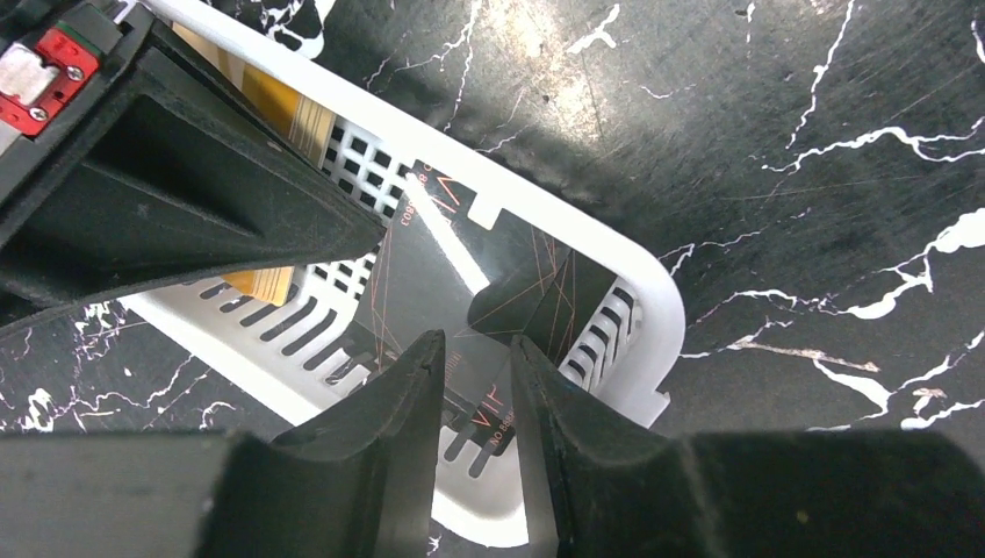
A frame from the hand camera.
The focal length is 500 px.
- What is the lateral distance, with direction, from the gripper tips to the basket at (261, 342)?
- Estimate: 7.6 cm to the left.
- How much more forward travel do the fingers need to be level with the basket?
- Approx. 1.5 cm.
